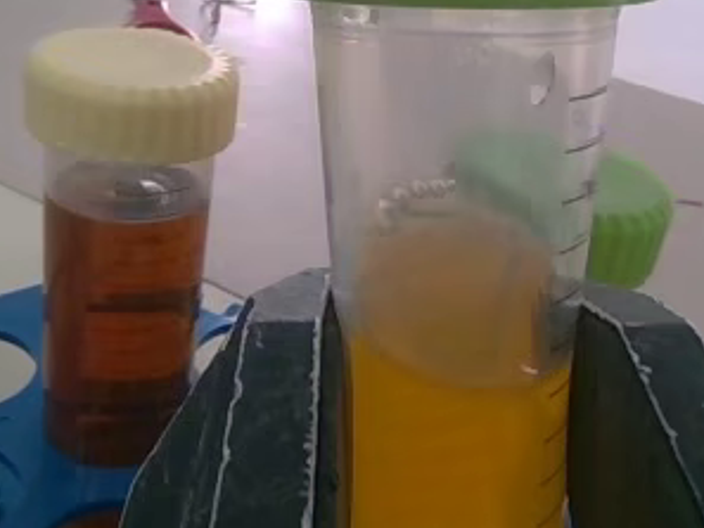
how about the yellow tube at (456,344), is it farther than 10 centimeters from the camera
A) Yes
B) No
B
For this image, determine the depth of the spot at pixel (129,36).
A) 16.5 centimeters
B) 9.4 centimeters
A
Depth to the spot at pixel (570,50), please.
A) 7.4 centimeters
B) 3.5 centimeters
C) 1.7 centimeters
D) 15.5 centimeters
A
